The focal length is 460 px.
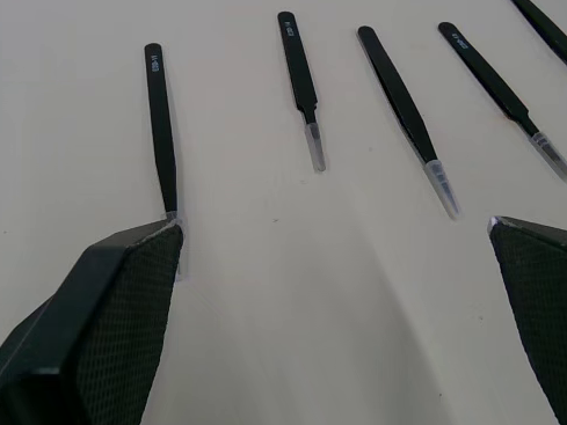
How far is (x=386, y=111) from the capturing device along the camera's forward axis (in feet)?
0.621

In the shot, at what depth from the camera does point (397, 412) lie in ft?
0.412

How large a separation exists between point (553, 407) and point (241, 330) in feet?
0.274

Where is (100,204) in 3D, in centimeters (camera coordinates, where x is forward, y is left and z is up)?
(15.8, 6.3, 0.3)

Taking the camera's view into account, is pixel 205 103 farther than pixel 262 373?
Yes

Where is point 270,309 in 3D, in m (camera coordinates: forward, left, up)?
(0.141, 0.004, -0.030)

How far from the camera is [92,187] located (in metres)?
0.161

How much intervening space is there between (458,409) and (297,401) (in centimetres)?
4.4

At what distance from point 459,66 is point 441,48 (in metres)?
0.014

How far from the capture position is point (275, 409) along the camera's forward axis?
12.5 cm

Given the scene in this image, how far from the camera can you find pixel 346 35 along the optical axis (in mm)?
213

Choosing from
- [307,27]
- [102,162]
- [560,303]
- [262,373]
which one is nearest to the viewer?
[560,303]

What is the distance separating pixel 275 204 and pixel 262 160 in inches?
0.80

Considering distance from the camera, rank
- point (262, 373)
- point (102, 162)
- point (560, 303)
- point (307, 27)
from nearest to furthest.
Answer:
point (560, 303) < point (262, 373) < point (102, 162) < point (307, 27)

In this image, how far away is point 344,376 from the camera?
0.130 m

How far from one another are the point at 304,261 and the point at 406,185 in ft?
0.161

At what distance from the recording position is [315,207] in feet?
0.531

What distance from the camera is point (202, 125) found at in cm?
18.0

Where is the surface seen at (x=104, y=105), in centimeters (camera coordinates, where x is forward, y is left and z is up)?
(18.4, 7.3, 4.3)

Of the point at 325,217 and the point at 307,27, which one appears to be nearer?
the point at 325,217

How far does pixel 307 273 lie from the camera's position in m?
0.148

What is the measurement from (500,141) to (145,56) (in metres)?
0.159

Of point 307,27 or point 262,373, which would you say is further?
point 307,27
